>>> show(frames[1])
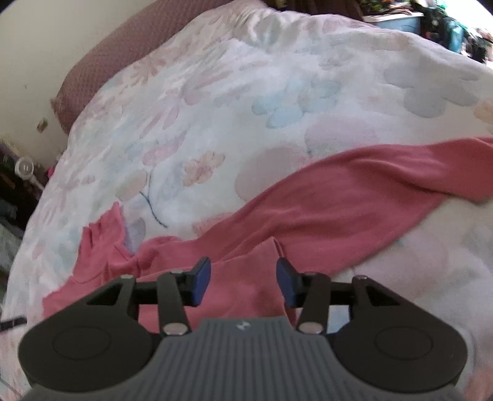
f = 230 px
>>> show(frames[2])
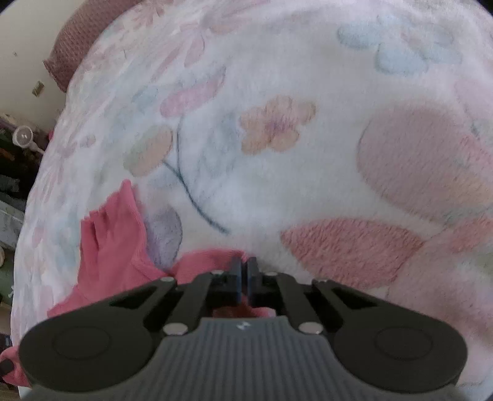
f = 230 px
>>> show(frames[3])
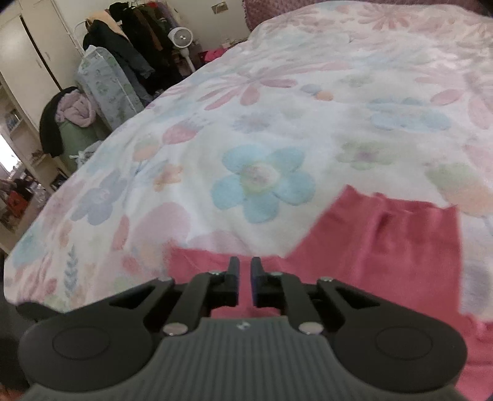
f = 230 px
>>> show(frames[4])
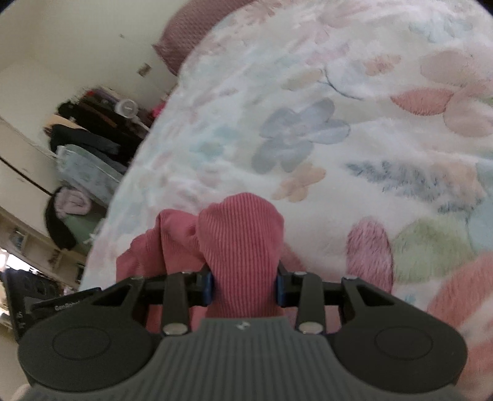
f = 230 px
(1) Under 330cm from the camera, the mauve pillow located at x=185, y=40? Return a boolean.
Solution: True
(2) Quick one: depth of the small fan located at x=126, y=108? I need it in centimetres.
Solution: 205.9cm
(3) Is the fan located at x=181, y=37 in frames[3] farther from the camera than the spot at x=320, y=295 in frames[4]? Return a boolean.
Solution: True
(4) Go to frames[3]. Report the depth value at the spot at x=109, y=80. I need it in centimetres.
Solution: 131.6cm
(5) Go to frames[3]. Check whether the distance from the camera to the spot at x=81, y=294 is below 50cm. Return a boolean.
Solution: True
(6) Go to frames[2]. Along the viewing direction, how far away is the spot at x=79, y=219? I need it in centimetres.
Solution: 33.3cm
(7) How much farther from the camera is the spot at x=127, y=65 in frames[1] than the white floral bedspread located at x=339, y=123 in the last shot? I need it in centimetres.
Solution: 99.1cm
